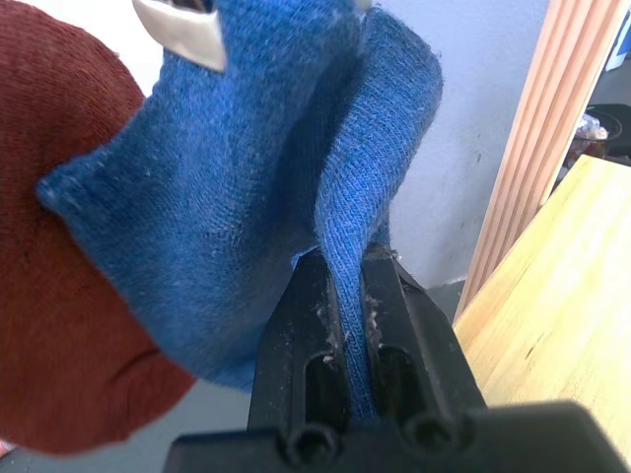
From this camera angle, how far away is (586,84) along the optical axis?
0.333 m

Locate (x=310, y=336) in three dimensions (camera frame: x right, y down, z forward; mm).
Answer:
(-2, 17, 65)

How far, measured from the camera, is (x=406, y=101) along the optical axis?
7.6cm

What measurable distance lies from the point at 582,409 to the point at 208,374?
0.306ft

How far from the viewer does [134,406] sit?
0.128 metres

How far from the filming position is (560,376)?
0.741 ft

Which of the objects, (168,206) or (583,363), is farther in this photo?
(583,363)

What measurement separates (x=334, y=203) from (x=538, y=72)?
1.240 feet

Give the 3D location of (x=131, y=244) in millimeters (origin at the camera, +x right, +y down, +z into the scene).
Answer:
(-40, 1, 82)

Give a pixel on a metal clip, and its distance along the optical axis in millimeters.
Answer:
(183, 29), 59 millimeters

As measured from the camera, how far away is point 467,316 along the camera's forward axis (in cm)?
26.3

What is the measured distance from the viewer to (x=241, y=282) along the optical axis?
3.35 inches

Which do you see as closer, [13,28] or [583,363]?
[13,28]

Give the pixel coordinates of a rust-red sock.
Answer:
(69, 246)

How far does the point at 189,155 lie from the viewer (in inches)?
2.72

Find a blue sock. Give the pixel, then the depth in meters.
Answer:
(256,167), 0.070 meters

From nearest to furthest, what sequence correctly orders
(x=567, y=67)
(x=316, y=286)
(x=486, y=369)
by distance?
1. (x=316, y=286)
2. (x=486, y=369)
3. (x=567, y=67)

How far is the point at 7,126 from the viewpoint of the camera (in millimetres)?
76

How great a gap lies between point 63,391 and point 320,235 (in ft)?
0.301

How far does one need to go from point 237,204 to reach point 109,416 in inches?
3.88
